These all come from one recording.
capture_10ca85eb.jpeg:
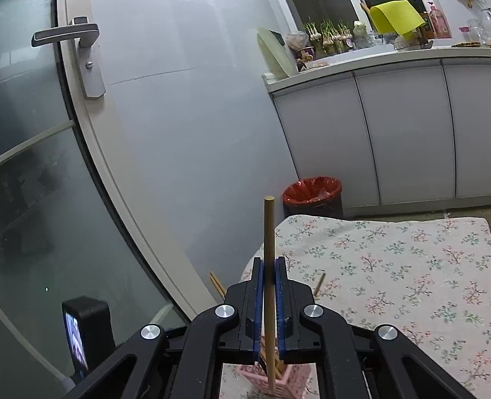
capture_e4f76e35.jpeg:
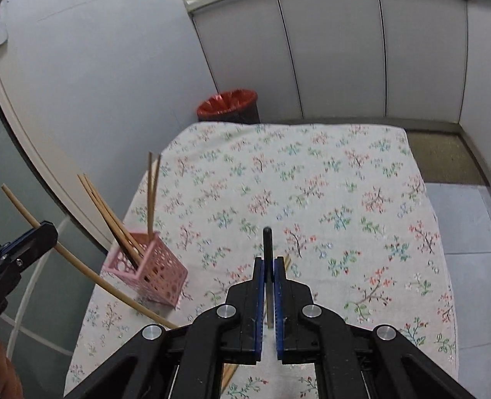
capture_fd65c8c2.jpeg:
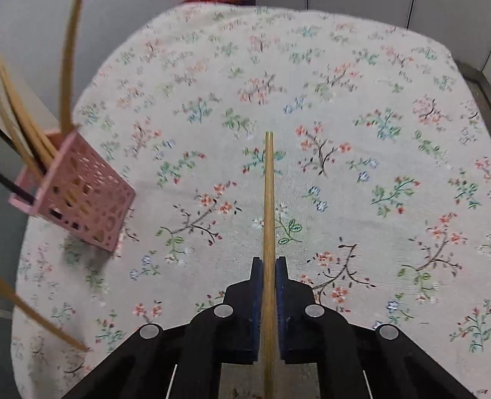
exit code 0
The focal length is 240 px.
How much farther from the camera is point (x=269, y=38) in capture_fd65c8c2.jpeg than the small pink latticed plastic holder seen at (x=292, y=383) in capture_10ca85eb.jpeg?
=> 5.0cm.
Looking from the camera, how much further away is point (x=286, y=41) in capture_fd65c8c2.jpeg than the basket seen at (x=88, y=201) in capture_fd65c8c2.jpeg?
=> 12.1cm.
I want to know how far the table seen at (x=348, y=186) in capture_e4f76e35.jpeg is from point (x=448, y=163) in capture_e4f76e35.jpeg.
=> 74.5cm.
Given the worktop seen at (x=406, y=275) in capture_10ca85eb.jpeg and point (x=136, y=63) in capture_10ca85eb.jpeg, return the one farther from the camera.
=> Point (x=136, y=63) in capture_10ca85eb.jpeg.
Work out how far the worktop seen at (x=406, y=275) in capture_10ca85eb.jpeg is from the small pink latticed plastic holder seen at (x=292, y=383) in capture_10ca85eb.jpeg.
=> 31.3cm.
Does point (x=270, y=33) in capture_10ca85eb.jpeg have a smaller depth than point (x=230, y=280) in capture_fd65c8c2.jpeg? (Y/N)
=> N.
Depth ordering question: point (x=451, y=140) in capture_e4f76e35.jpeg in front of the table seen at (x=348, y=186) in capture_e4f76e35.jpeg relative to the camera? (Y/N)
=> N.
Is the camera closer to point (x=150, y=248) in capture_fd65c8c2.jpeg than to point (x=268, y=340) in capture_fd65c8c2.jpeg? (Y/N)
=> N.
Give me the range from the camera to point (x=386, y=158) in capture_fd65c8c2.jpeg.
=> 18.4cm.
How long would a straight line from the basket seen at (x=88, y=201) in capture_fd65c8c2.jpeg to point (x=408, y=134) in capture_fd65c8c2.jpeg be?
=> 29.8cm.
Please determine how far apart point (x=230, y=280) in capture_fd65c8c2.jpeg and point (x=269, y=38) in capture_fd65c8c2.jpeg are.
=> 33.5cm.
